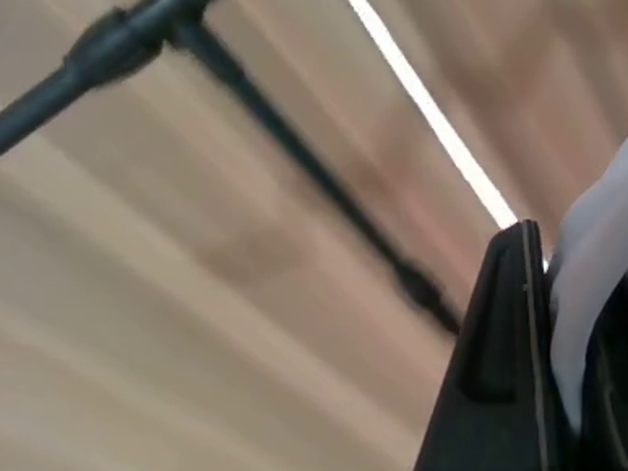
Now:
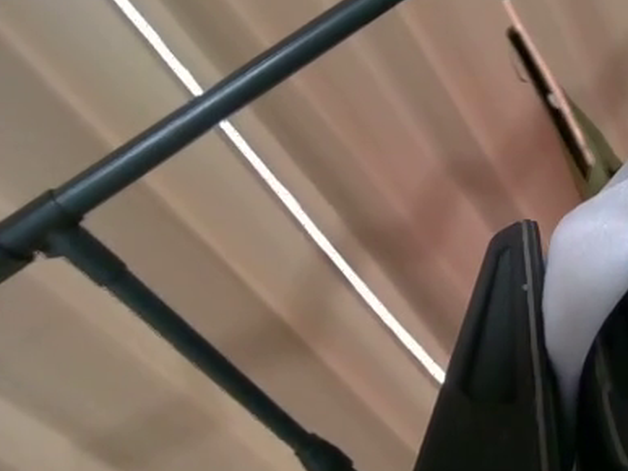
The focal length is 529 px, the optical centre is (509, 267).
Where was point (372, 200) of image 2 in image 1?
[464, 39]
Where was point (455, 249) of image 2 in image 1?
[543, 99]
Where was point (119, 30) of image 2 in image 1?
out of view
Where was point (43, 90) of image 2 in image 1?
out of view
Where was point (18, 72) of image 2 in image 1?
out of view
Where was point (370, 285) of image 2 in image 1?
[456, 130]
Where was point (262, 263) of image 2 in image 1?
[353, 99]
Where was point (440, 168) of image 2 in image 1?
[537, 7]
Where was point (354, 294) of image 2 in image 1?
[440, 139]
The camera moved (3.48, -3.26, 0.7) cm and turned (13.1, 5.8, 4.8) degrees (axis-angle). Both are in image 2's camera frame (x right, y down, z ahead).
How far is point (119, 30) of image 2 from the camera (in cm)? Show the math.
In image 1: out of view, so can't triangulate
Depth by eye: about 49.3 cm
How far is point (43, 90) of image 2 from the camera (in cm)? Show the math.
In image 1: out of view, so can't triangulate
Depth by eye: about 48.7 cm
